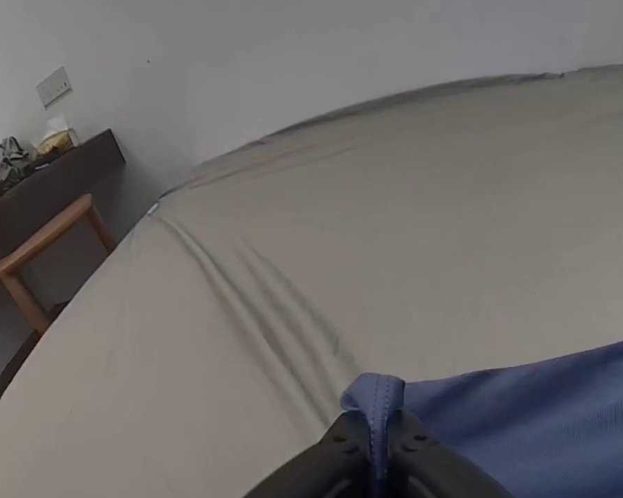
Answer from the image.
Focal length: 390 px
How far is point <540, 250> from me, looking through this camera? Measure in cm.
about 36.4 cm
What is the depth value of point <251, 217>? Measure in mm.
about 713 mm
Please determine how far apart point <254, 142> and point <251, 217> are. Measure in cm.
about 58.7 cm
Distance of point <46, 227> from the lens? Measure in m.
about 0.936 m
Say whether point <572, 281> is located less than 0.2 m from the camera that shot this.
no
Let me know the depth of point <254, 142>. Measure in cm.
about 122.4 cm
